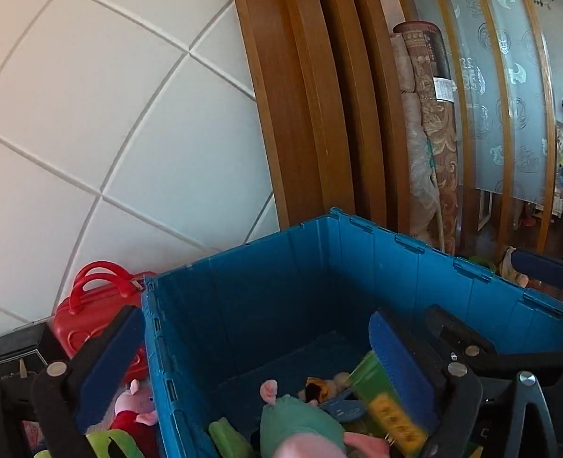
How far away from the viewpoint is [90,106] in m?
0.517

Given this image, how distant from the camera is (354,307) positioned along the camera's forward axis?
0.586 meters

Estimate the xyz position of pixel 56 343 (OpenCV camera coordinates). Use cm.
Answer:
(-59.2, 31.2, 55.1)

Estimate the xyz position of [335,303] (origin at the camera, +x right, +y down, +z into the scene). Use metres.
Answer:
(0.127, 0.170, 0.645)

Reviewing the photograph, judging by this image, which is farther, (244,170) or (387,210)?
(387,210)

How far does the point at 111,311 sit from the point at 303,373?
43.0cm

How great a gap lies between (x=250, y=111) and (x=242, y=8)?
0.943ft

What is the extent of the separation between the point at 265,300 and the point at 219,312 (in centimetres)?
9.8

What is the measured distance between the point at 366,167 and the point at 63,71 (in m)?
0.847

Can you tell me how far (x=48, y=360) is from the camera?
0.472 meters

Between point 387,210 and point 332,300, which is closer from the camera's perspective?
point 332,300

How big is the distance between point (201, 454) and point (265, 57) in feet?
2.407

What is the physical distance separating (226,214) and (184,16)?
56.1cm

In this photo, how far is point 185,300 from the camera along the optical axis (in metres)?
0.498

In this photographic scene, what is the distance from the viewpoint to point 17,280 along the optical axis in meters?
0.496

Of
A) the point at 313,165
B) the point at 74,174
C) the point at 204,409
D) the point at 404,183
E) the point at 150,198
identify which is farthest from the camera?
the point at 404,183

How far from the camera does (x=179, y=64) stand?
60.2cm

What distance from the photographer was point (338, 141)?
2.380 feet

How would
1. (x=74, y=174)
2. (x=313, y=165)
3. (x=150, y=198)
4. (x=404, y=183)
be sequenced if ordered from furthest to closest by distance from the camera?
(x=404, y=183) > (x=313, y=165) > (x=150, y=198) > (x=74, y=174)

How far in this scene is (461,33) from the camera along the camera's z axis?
0.853 meters

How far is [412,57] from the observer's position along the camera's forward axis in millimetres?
864

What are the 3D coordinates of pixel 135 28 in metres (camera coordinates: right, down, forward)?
(-0.344, -0.496, 0.511)

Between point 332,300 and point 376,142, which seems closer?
point 332,300
